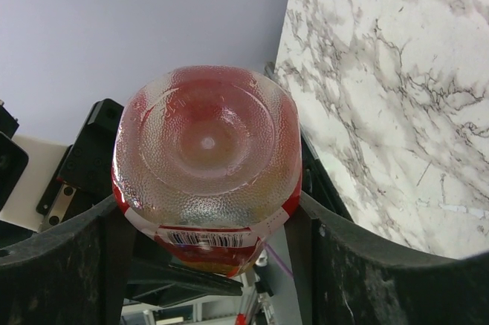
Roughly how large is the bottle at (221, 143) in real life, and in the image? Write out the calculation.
Physical size ≈ 6.6 cm
Opposite edges: (151, 237), (269, 79)
Apparent size = √((269 − 151)² + (237 − 79)²) = 197 px
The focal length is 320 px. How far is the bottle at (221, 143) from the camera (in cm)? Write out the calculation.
Distance from the camera = focal length × physical size ÷ apparent size = 320 × 6.6 ÷ 197 = 10.7 cm
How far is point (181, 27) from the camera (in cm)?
60.4
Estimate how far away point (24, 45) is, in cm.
57.6
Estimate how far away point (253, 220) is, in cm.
9.9
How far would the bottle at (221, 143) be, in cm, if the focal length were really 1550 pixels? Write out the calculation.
Distance from the camera = focal length × physical size ÷ apparent size = 1550 × 6.6 ÷ 197 = 51.9 cm
